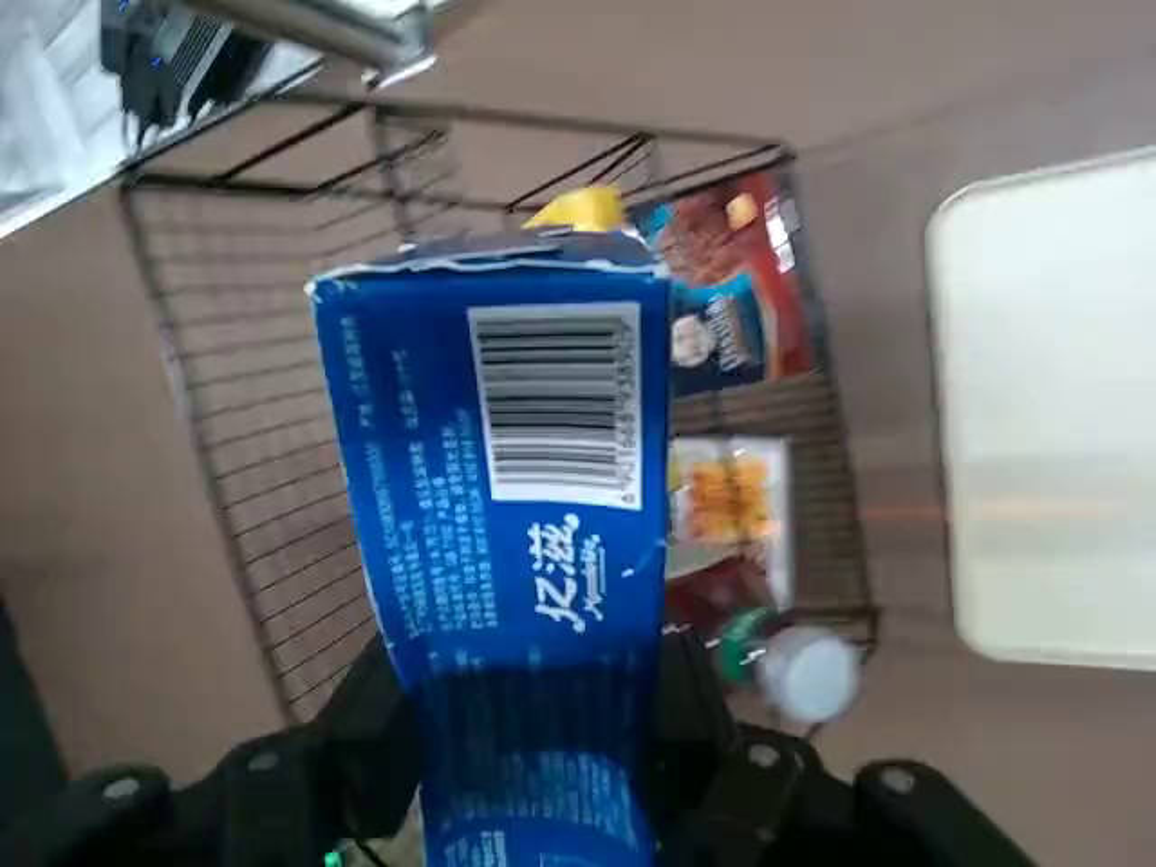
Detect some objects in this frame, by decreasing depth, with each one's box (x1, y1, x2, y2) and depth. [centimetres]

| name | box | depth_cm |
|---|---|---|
| black wire basket | [123, 90, 878, 721] | 85.2 |
| black electronic device | [99, 0, 271, 148] | 76.6 |
| white tray | [928, 150, 1156, 668] | 50.6 |
| yellow bottle cap | [524, 186, 627, 231] | 41.8 |

